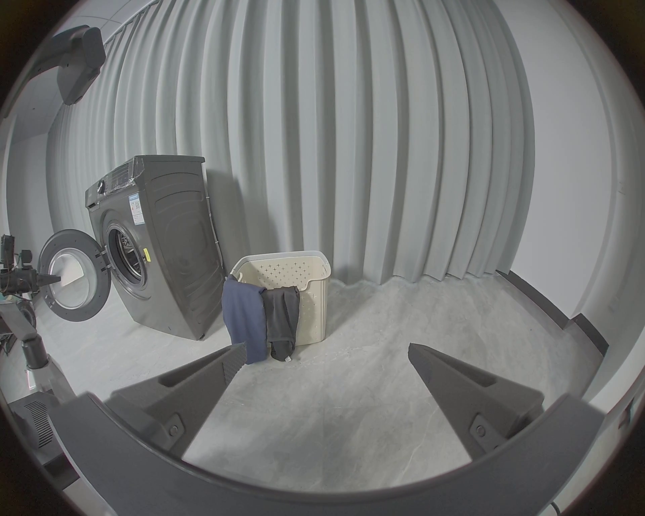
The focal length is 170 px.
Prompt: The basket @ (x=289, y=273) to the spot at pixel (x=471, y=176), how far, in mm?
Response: 1229 millimeters.

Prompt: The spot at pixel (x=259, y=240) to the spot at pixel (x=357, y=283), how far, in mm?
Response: 703 millimeters.

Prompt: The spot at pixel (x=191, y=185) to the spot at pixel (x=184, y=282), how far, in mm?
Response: 441 millimeters.

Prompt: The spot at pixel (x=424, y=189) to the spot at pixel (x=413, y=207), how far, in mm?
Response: 120 millimeters.

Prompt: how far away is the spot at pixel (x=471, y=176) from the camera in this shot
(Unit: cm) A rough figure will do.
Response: 82 centimeters.

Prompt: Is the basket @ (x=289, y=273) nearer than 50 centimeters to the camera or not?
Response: Nope.

